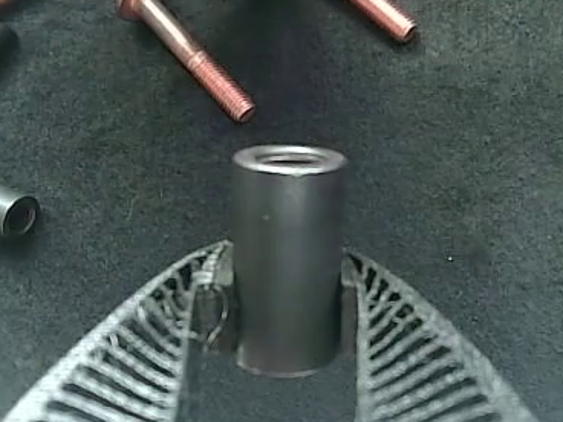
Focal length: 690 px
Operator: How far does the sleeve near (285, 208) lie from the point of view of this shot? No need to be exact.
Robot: 11 centimetres
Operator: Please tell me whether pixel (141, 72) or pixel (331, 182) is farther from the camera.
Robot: Pixel (141, 72)
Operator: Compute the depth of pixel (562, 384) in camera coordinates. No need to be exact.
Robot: 21 centimetres
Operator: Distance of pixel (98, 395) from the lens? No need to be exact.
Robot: 9 centimetres
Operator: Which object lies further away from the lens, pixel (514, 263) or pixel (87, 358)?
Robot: Pixel (514, 263)
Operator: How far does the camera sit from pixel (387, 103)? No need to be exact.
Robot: 25 centimetres
